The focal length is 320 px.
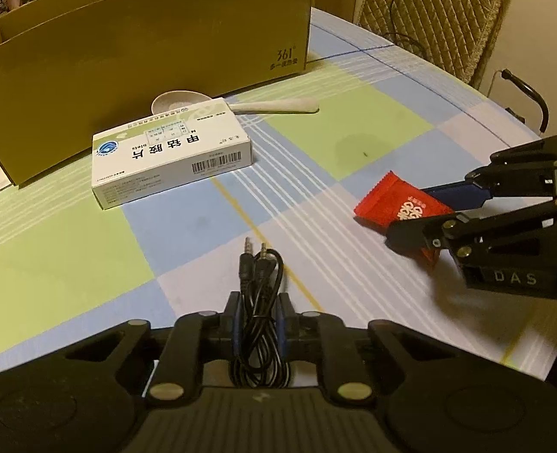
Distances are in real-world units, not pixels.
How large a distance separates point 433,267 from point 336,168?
0.354 ft

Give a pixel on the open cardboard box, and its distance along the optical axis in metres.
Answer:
(130, 55), 0.215 metres

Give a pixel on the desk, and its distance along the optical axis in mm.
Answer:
(65,258), 189 mm

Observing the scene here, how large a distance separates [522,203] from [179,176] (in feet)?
1.007

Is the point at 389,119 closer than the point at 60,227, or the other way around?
the point at 60,227

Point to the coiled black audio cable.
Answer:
[261,288]

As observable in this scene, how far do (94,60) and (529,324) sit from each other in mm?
379

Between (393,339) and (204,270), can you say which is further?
(204,270)

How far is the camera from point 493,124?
0.317 metres

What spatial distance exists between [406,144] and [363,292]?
162 mm

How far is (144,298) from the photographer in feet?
0.580

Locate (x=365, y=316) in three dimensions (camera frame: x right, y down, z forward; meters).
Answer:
(0.050, 0.051, 0.177)

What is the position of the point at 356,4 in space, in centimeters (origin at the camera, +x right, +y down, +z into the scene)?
(27.7, -75.5, 89.0)

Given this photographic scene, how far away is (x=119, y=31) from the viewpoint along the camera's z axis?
19.3cm

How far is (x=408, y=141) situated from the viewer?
0.921 ft

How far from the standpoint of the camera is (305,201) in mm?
229

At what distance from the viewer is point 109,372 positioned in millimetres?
61

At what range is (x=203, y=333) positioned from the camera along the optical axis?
95 millimetres

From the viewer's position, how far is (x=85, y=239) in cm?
19.9
